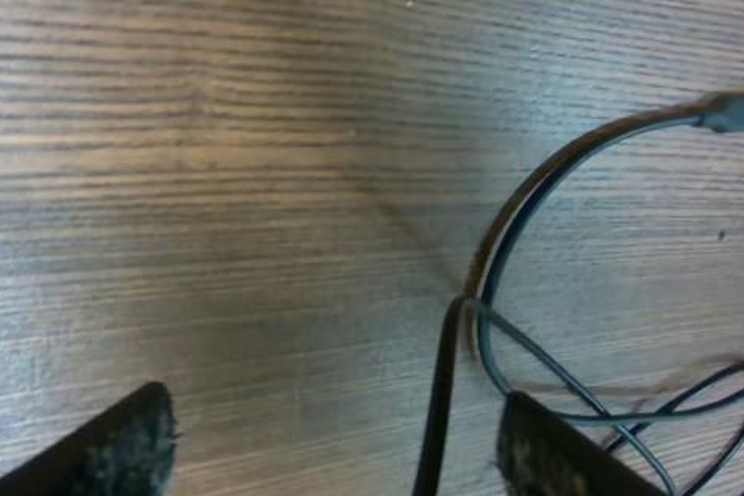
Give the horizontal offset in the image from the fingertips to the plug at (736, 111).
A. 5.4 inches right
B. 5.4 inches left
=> A
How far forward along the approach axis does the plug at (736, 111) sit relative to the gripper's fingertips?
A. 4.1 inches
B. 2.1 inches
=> A
